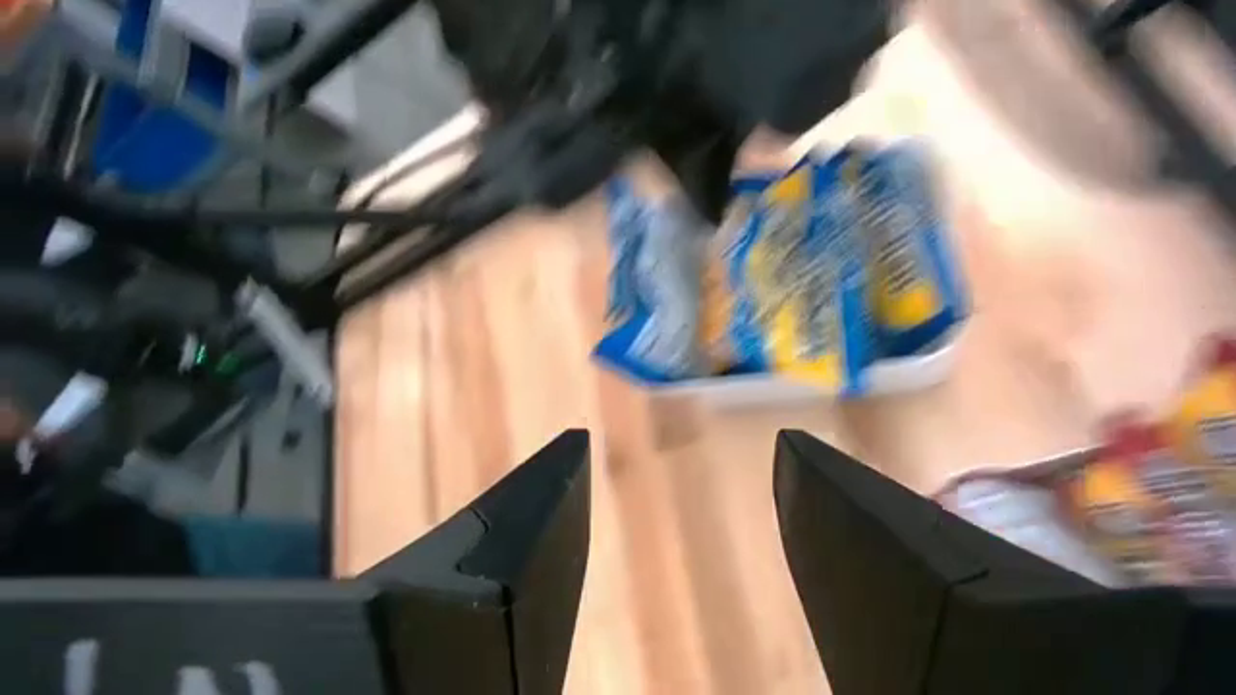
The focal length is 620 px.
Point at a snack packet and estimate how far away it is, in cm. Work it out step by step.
Location: (800, 334)
Opposite edges: (731, 279), (862, 276)
Span in the image = √((862 − 731)² + (279 − 276)²) = 131 px
Real span ≈ 7.2 cm
Distance = focal length × real span ÷ span in the image = 620 × 7.2 ÷ 131 = 34.1 cm
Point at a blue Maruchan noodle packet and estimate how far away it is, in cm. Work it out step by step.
Location: (912, 267)
Opposite edges: (882, 149), (928, 346)
Span in the image = √((928 − 882)² + (346 − 149)²) = 202 px
Real span ≈ 11.1 cm
Distance = focal length × real span ÷ span in the image = 620 × 11.1 ÷ 202 = 34.1 cm
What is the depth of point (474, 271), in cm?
64.2
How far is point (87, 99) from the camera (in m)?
3.152
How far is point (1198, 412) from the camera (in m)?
0.269
